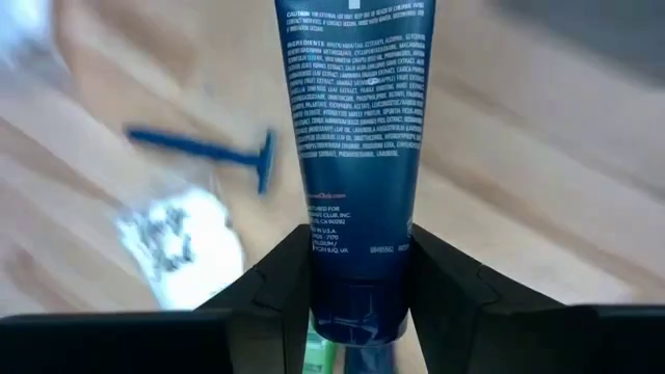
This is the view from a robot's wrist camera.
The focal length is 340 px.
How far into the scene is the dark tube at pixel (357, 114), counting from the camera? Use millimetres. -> I'd estimate 81 millimetres.
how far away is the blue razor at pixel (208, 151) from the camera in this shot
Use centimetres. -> The blue razor at pixel (208, 151) sits about 21.2 centimetres away.
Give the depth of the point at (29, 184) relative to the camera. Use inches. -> 10.7 inches or so.
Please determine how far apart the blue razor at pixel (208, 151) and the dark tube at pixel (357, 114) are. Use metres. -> That's roughly 0.155 metres.
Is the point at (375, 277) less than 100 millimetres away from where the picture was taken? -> yes
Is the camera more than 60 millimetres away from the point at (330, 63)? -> yes
